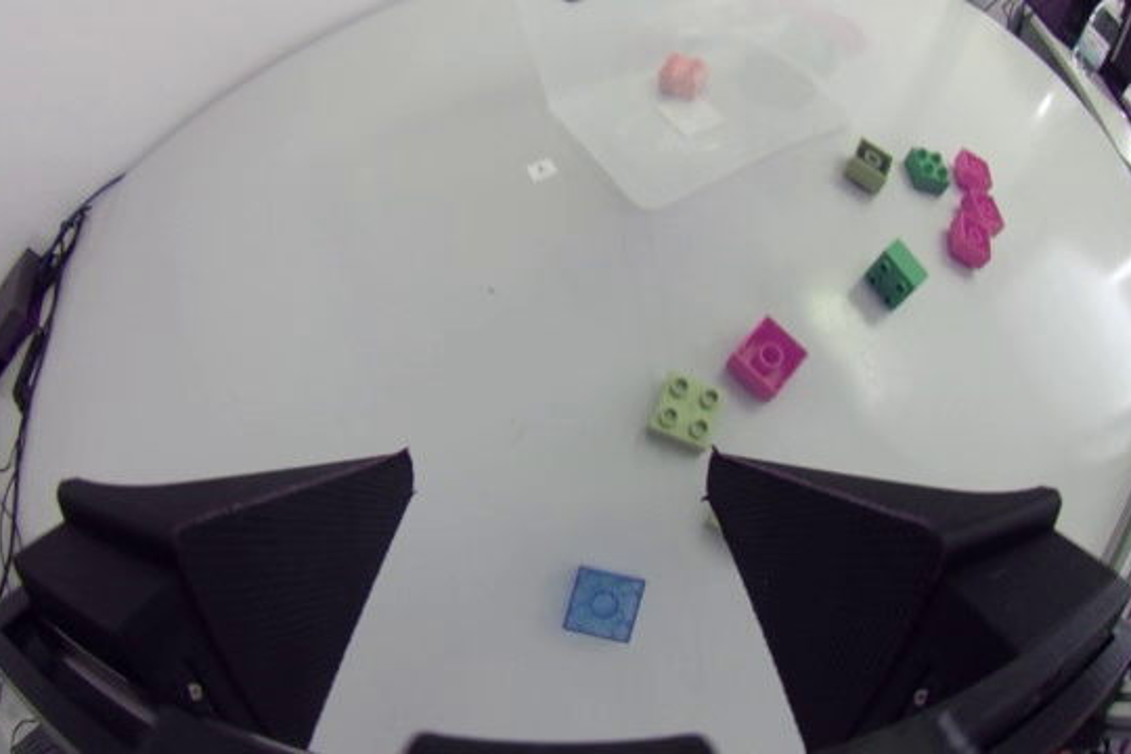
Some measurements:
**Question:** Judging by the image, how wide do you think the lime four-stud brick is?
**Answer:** 1.2 inches

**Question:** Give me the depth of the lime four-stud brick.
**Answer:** 8.9 inches

